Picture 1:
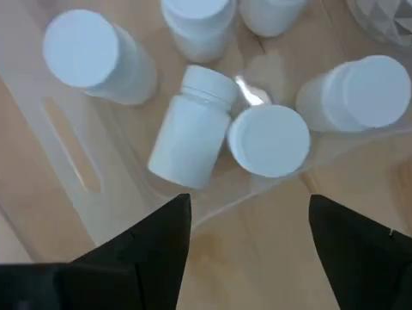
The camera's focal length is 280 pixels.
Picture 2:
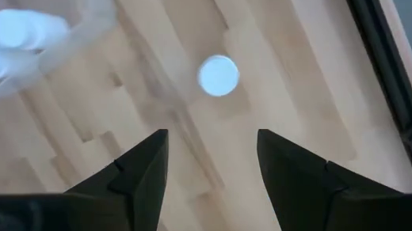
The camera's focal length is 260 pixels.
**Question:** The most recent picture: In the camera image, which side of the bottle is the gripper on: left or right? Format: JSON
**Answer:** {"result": "right"}

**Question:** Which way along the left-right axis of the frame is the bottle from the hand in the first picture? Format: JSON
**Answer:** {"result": "left"}

